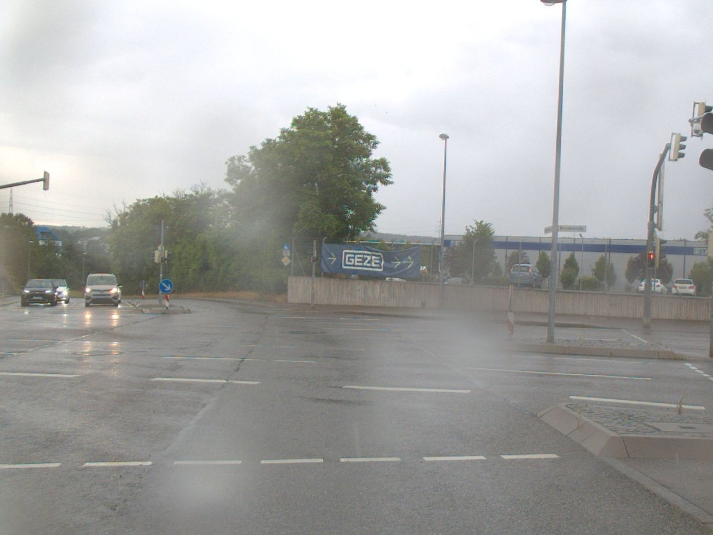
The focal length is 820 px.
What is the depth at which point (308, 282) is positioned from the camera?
46010 millimetres

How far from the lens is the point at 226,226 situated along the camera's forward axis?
72.4 metres

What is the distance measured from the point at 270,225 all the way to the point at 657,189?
27.0 metres

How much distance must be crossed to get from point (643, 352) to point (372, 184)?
34.4 m

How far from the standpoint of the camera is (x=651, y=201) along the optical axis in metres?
31.3

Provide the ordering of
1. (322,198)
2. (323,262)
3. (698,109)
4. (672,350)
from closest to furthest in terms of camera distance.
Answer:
(698,109), (672,350), (323,262), (322,198)

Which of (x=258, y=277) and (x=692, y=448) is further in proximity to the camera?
(x=258, y=277)

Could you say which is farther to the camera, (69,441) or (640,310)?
(640,310)

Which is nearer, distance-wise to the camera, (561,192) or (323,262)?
(561,192)

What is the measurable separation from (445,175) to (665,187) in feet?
35.2

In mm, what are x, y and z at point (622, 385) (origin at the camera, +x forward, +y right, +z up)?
(12280, 3999, -1698)

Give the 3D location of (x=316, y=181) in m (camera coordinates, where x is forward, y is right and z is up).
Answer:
(54.09, -2.65, 5.38)

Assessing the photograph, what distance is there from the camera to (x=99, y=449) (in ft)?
24.3

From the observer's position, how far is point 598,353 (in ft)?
59.4

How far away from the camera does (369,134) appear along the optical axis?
50.2 m

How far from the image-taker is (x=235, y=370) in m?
13.7

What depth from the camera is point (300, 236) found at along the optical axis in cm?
5533

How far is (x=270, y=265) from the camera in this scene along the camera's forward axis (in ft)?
174

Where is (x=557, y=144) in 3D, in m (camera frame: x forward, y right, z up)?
(19.72, 4.84, 2.82)

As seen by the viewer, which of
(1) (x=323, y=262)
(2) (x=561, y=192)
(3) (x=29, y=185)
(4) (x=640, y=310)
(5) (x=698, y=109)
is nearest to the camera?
(5) (x=698, y=109)

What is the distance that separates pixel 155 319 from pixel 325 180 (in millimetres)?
19787

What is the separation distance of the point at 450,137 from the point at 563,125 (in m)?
19.1

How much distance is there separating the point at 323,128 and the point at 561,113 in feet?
99.0
